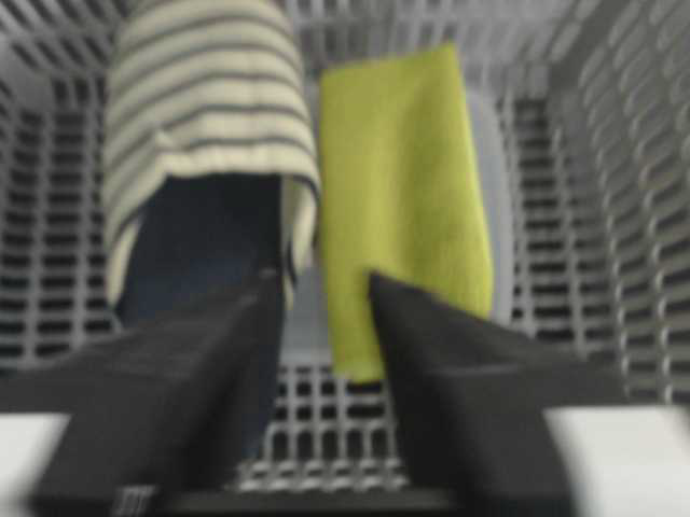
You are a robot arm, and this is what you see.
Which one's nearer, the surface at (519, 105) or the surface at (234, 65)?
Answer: the surface at (234, 65)
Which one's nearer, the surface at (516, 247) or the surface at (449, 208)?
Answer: the surface at (449, 208)
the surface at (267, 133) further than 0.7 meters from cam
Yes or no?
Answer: No.
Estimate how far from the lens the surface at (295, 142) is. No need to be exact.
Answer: It's roughly 0.33 meters from the lens.
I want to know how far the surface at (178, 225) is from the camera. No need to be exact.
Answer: It's roughly 0.36 meters from the lens.
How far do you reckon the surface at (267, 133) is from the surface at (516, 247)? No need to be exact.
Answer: Around 0.18 meters.
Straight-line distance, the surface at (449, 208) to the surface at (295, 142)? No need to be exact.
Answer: It comes to 0.08 meters.
